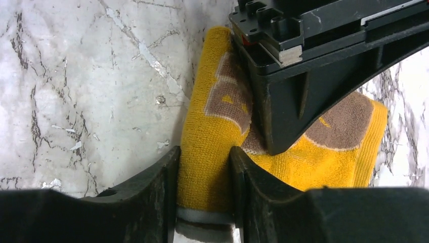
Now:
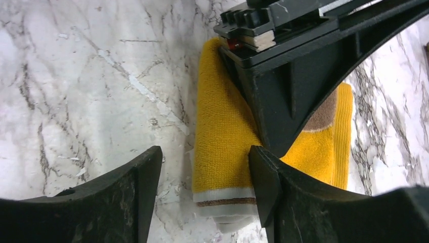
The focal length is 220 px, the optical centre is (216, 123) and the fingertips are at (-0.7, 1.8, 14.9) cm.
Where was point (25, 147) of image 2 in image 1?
[14, 111]
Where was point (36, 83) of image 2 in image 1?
[31, 38]
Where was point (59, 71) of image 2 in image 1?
[60, 27]
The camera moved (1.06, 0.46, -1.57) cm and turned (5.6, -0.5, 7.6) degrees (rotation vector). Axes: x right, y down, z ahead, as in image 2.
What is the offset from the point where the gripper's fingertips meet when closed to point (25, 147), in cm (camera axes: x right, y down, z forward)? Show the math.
Match in image 1: (14, 111)
Lens distortion: small
Corrected for the turn = (14, 111) rotated by (-5.6, 0.5, -7.6) degrees = (18, 159)
Shift in y = 159 - 147 = 12 px
Pixels from centre = 159 - 123 = 36 px
Depth = (focal length * move down - pixels from centre * move ahead) / shift = (220 * 0.46 - 36 * (-1.57)) / 12 = (101.2 - (-56.52)) / 12 = 157.72 / 12 = 13.1 cm
Right of the camera ~ -11.5 cm
Down from the camera ~ 1.5 cm
From the fingertips = (right, down, depth) - fingertips = (-11.5, 1.5, 13.1) - (-0.7, 1.8, 14.9) = (-10.8, -0.3, -1.8) cm
Is that point where the fingertips would close? no
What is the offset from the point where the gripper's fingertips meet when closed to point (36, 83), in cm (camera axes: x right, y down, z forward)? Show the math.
Match in image 1: (31, 38)
Lens distortion: small
Corrected for the turn = (31, 38) rotated by (-5.6, 0.5, -7.6) degrees = (31, 86)
Shift in x = 31 - 36 = -5 px, too small to triangulate
Depth ~ 14.1 cm
Right of the camera ~ -11.7 cm
Down from the camera ~ -2.6 cm
From the fingertips = (right, down, depth) - fingertips = (-11.7, -2.6, 14.1) - (-0.7, 1.8, 14.9) = (-11.0, -4.4, -0.8) cm
Is that point where the fingertips would close? no
